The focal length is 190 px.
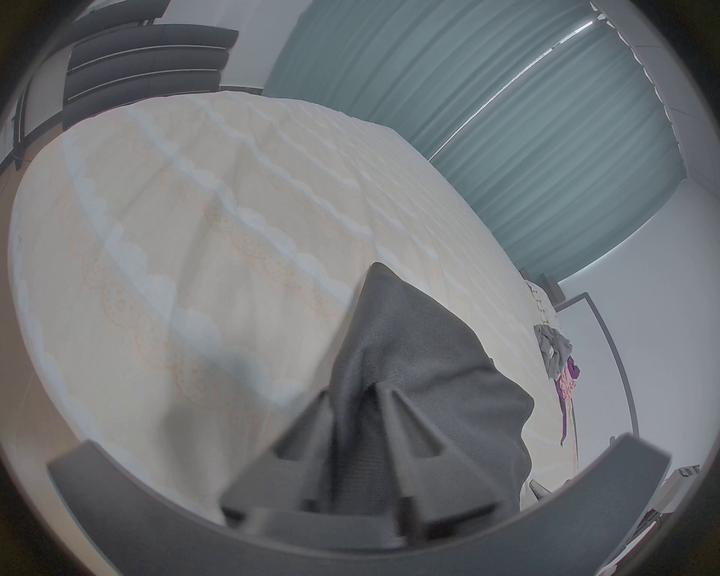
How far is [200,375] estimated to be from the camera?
0.065 meters

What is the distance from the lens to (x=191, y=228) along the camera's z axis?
0.088m

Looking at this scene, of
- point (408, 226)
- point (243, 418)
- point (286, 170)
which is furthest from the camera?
point (408, 226)

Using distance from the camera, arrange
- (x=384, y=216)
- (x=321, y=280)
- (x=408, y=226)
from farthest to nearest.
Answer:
1. (x=408, y=226)
2. (x=384, y=216)
3. (x=321, y=280)

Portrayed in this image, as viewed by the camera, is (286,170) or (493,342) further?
(493,342)

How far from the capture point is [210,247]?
91mm

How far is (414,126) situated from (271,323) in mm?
1629

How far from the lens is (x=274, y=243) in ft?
0.391

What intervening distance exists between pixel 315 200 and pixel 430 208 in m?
0.322

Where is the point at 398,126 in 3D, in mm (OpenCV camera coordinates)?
(285, -1181, 1159)

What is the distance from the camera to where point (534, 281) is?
1572mm

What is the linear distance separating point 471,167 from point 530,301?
40.09 inches

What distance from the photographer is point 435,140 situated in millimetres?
1140

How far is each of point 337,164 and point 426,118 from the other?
1415 mm

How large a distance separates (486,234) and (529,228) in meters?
0.901

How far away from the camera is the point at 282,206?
13.9 centimetres

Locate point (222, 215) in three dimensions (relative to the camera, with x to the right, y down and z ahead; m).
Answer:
(-0.087, -0.046, 0.104)

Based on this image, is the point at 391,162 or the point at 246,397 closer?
the point at 246,397

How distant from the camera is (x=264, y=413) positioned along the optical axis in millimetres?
74

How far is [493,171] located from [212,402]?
5.756 ft

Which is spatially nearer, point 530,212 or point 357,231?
point 357,231

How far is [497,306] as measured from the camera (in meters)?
0.372

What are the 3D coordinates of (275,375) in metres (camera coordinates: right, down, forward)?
(-0.040, 0.042, 0.085)
